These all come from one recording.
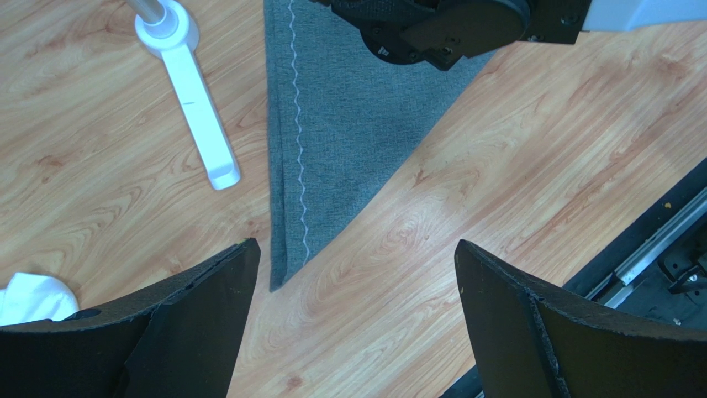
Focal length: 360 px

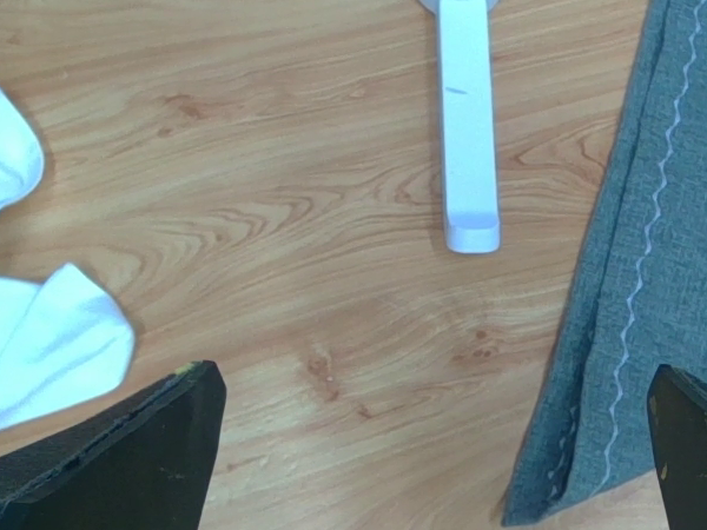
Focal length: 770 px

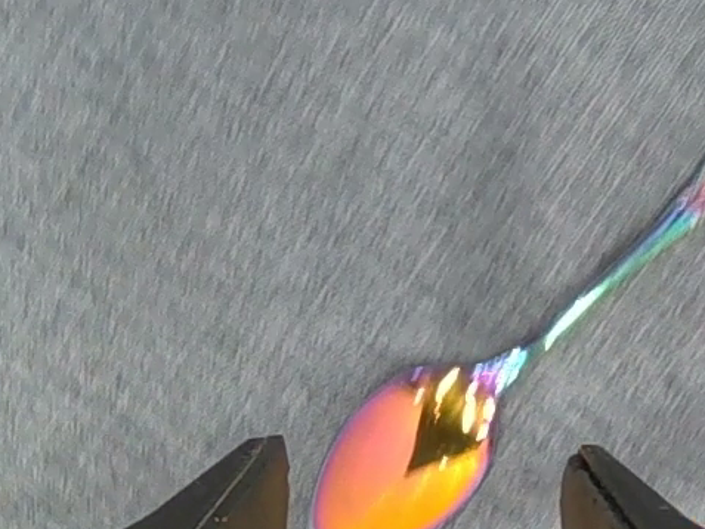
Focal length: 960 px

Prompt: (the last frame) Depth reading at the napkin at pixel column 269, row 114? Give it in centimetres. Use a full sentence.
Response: The camera sees the napkin at pixel column 269, row 114 at a depth of 22.4 cm.

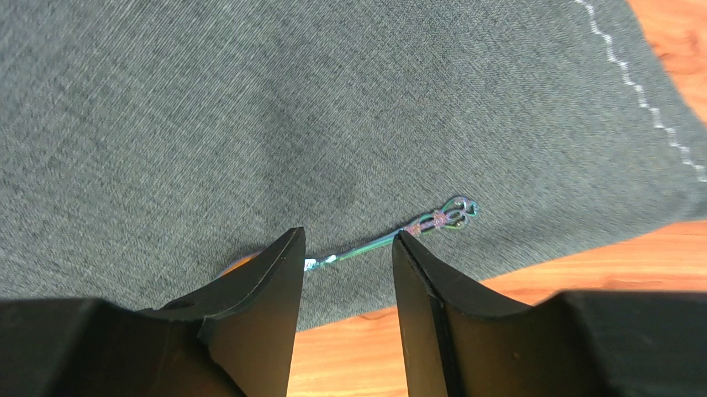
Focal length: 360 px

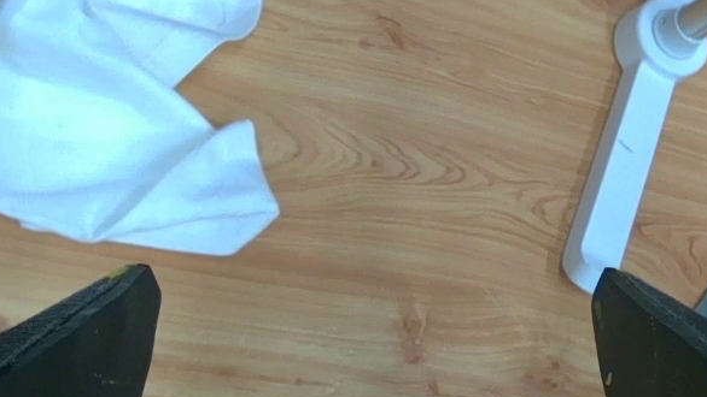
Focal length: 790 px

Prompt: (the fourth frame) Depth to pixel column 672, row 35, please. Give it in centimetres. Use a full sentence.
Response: The z-distance from the camera to pixel column 672, row 35 is 23.3 cm.

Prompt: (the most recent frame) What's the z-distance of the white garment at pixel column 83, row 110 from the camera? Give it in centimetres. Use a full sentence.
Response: The white garment at pixel column 83, row 110 has a depth from the camera of 38.6 cm.

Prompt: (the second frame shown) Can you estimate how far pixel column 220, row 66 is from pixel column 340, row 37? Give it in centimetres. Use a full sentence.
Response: The vector from pixel column 340, row 37 to pixel column 220, row 66 has a length of 7.5 cm.

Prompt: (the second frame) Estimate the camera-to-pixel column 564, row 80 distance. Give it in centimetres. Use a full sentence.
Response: Pixel column 564, row 80 lies at roughly 46.7 cm from the camera.

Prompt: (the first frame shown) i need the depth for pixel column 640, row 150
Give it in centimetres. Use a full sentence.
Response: From the lens, pixel column 640, row 150 is about 43.7 cm away.

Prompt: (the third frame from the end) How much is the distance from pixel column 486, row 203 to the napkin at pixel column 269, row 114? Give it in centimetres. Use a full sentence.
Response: Taking depth into account, pixel column 486, row 203 and the napkin at pixel column 269, row 114 are 5.4 cm apart.

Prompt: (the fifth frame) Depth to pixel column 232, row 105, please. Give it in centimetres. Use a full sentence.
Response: In camera coordinates, pixel column 232, row 105 has a depth of 43.4 cm.

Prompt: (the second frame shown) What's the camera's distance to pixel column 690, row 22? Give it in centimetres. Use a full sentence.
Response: Along the camera's viewing axis, pixel column 690, row 22 is 47.2 cm out.

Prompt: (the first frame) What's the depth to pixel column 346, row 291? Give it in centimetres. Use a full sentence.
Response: In camera coordinates, pixel column 346, row 291 has a depth of 39.6 cm.

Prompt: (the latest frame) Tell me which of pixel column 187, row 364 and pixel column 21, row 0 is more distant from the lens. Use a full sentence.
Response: Of pixel column 187, row 364 and pixel column 21, row 0, the one farther from the camera is pixel column 187, row 364.

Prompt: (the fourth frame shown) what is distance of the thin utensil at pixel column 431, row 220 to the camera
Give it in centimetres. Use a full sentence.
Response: The thin utensil at pixel column 431, row 220 sits 20.9 cm from the camera.

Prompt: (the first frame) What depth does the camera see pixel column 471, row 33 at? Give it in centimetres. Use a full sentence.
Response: The z-distance from the camera to pixel column 471, row 33 is 15.8 cm.

